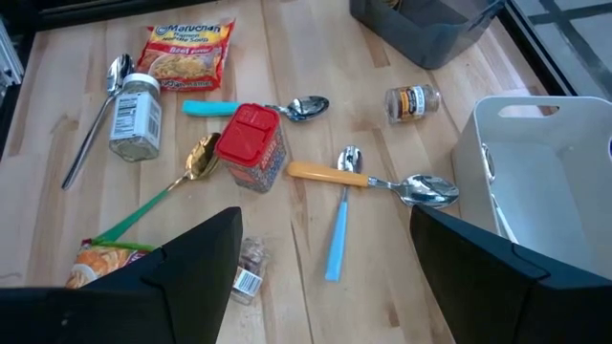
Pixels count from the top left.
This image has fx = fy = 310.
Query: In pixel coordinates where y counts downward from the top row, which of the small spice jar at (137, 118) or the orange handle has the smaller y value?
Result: the small spice jar
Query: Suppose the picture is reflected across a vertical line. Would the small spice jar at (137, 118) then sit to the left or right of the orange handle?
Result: right
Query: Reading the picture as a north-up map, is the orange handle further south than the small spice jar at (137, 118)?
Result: yes
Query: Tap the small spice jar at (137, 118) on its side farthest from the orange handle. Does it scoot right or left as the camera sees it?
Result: right
